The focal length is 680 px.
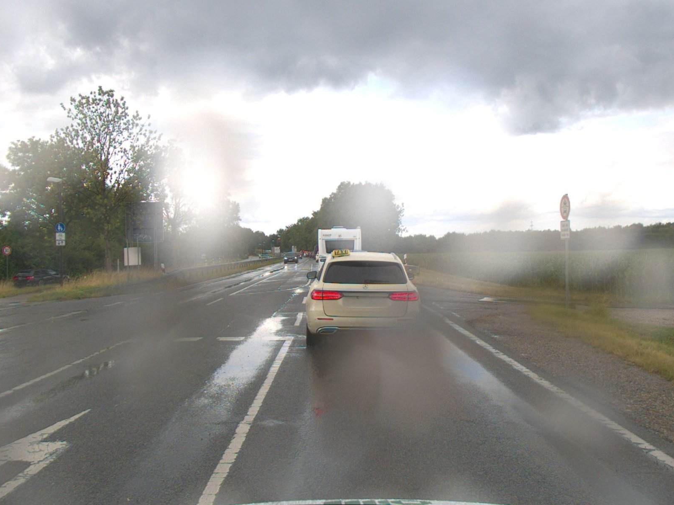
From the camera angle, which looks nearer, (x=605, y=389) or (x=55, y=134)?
(x=605, y=389)

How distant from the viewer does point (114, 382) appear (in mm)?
8196

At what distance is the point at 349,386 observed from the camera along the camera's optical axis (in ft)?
26.2

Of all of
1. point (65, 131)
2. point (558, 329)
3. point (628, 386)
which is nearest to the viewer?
point (628, 386)

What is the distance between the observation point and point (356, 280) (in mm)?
10106

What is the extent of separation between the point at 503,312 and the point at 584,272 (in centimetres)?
1333

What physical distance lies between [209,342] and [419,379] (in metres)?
4.67

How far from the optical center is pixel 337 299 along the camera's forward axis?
10.1 metres

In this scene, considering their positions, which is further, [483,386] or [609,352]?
[609,352]

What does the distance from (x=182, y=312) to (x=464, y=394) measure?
11.9 m

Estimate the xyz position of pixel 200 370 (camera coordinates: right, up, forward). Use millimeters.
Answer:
(-1830, -1503, 9118)

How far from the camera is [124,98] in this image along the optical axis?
151 ft

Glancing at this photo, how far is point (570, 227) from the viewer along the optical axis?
16.7 m

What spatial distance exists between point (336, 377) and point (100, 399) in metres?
3.62

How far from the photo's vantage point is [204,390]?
25.5 ft

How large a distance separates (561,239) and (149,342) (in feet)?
33.2

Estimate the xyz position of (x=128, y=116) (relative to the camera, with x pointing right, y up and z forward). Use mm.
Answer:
(-14032, 8696, 45776)

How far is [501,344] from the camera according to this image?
11.5 metres

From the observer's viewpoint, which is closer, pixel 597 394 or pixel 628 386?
pixel 597 394

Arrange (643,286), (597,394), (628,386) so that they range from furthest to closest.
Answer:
1. (643,286)
2. (628,386)
3. (597,394)

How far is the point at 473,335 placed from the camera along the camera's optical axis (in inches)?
493

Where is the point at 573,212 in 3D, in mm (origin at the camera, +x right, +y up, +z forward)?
(5807, 931, 16670)

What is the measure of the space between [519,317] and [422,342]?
274 inches
